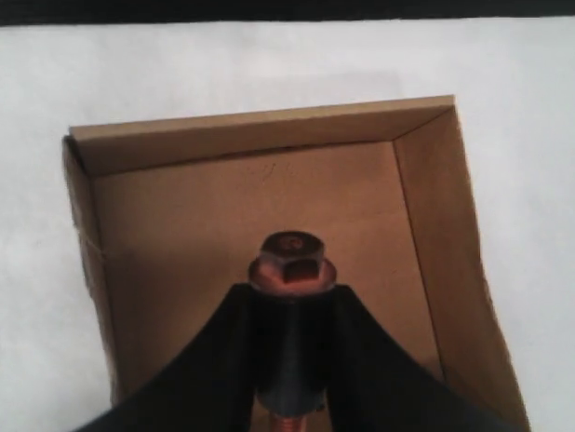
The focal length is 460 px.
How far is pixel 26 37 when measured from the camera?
217 mm

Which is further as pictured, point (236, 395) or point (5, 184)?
point (5, 184)

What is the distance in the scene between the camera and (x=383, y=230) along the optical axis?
0.257 m

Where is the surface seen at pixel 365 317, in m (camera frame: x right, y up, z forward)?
(0.016, -0.021, 0.097)

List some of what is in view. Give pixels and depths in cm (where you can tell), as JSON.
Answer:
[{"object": "black sleeve", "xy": [291, 366], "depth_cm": 10.4}, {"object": "cardboard box", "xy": [435, 226]}]

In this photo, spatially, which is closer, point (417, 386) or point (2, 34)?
point (417, 386)

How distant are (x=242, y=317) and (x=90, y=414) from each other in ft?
0.450

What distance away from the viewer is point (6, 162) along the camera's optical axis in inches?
7.84

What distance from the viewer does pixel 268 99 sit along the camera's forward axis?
251mm

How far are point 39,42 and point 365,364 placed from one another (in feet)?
0.723

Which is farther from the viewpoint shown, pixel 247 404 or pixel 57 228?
pixel 57 228

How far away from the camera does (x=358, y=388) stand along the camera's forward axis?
76mm

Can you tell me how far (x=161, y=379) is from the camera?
0.248 feet

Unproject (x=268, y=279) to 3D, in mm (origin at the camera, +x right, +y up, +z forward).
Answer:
(-4, -13, 98)

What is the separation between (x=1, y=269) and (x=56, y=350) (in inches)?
1.60

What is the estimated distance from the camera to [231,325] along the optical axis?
93 millimetres

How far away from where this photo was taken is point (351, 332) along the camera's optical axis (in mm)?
91

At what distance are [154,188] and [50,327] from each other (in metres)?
0.073
